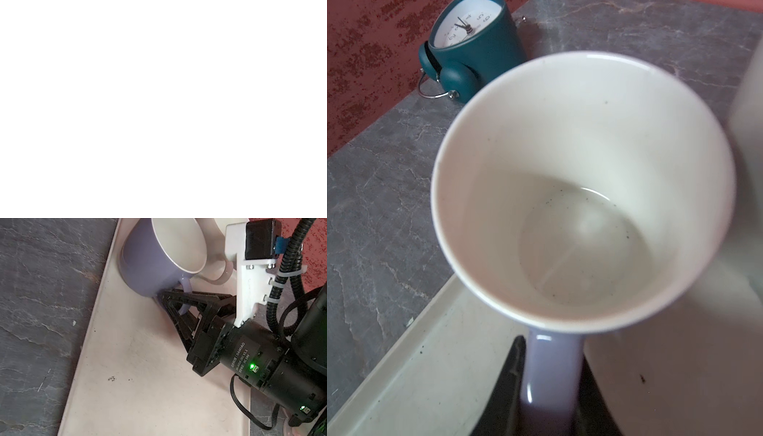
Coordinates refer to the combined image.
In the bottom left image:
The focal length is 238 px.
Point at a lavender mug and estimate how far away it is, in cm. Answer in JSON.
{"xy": [147, 256], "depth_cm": 27.7}
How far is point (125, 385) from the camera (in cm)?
29.3
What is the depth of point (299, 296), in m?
0.229
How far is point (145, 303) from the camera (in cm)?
33.8
